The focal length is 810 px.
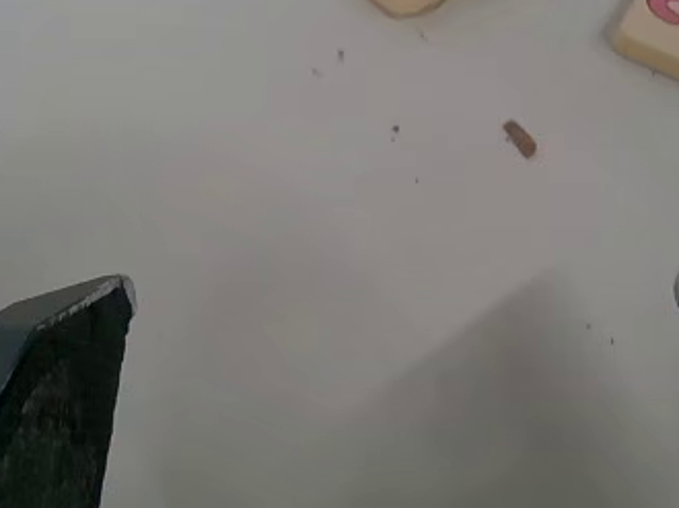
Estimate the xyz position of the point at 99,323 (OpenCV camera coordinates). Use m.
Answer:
(-0.026, 0.008, 0.088)

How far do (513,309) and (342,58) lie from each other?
61 millimetres

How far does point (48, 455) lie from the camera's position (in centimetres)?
7.4

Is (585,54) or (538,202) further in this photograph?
(585,54)

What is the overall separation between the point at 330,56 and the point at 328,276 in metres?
0.051

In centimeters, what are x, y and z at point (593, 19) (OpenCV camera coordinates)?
(5.4, -5.0, 16.9)

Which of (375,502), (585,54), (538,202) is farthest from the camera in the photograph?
(585,54)

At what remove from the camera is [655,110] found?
0.508ft

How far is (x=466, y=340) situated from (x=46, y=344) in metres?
0.065

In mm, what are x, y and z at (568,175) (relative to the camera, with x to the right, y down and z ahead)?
(40, -14, 142)

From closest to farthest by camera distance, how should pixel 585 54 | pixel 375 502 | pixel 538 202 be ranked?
pixel 375 502 < pixel 538 202 < pixel 585 54

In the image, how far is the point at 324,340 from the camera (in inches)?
4.66

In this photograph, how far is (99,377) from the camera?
88mm

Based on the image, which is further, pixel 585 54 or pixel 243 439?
pixel 585 54

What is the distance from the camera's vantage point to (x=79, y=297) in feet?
0.284

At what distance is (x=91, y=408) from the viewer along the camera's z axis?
0.086 metres

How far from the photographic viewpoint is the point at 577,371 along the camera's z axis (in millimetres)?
119

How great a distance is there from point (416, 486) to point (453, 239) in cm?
4.1

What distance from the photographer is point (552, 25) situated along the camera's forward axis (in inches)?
6.54

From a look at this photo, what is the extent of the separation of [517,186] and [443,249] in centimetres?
2.0

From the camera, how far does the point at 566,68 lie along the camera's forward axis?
15.9cm

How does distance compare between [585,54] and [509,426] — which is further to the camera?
[585,54]
